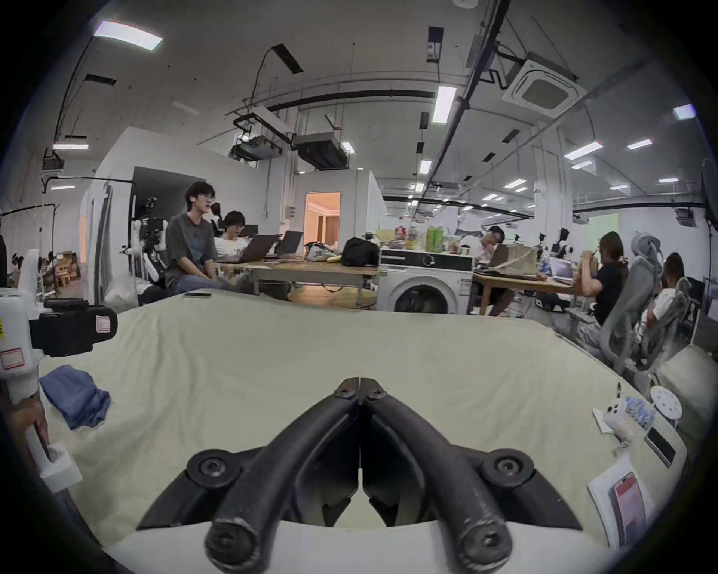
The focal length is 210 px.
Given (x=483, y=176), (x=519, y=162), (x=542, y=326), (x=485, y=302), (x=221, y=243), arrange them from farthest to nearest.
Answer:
(x=483, y=176) > (x=519, y=162) > (x=221, y=243) > (x=485, y=302) > (x=542, y=326)

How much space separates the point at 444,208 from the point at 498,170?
9.188ft

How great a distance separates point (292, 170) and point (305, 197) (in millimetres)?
968

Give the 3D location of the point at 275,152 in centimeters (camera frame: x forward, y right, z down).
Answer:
(485.8, -233.0, -374.4)

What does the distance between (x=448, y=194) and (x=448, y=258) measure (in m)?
7.84

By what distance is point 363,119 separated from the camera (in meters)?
5.53

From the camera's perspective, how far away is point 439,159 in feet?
17.82

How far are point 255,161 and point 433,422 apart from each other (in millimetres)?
7126

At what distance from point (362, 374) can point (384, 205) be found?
335.86 inches

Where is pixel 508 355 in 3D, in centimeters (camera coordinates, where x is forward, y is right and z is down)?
(54.0, 46.8, 21.5)

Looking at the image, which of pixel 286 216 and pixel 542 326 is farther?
pixel 286 216

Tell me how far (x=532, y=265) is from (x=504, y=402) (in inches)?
46.83

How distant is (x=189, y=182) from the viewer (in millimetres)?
3424

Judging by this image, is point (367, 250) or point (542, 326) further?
point (367, 250)

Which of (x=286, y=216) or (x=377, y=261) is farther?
(x=286, y=216)

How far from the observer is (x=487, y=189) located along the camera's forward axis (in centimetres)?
707.6

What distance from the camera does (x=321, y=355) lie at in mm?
548

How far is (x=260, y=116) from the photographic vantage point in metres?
2.95

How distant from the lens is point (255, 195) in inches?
208.61

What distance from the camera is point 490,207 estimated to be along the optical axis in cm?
713.2

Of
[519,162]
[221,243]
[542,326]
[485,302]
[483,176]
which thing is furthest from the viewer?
[483,176]

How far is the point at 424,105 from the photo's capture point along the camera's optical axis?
451.0 centimetres

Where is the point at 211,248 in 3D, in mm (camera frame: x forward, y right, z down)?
(1447, -1203, -315)
